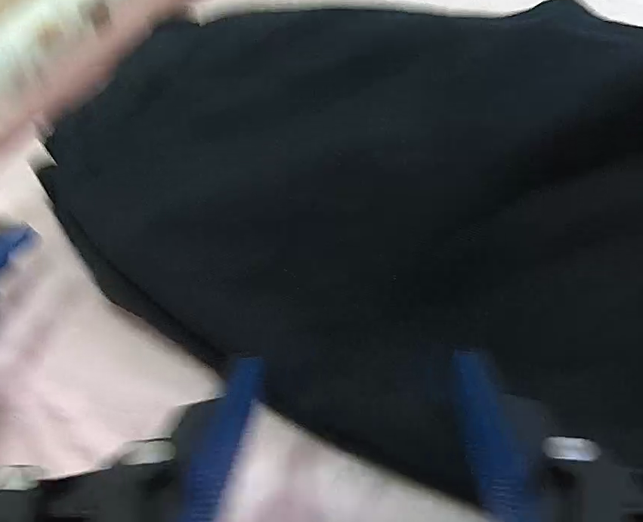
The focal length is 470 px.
Question: please estimate depth for the spot at (230, 346)
(A) 0.25 m
(B) 0.17 m
Answer: (B) 0.17 m

Question: please estimate depth for the pants seen at (474, 205)
(A) 0.18 m
(B) 0.10 m
Answer: (A) 0.18 m

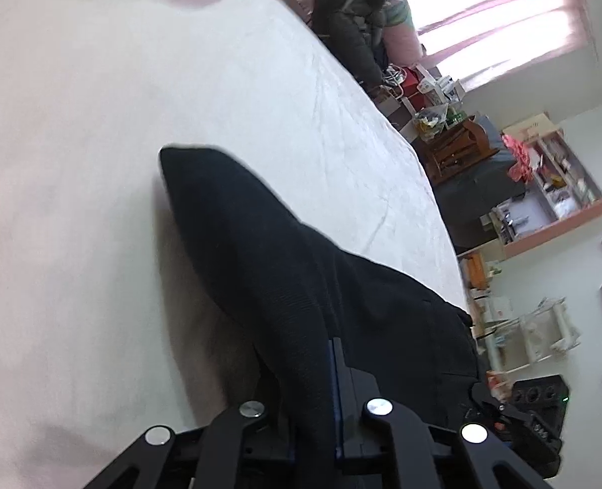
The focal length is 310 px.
Question: please estimate depth for the spot at (431, 54)
(A) 3.21 m
(B) 1.15 m
(C) 1.92 m
(D) 5.36 m
Answer: (C) 1.92 m

Question: please estimate depth for the black pants seen at (267, 255)
(A) 0.56 m
(B) 0.24 m
(C) 0.37 m
(D) 0.16 m
Answer: (D) 0.16 m

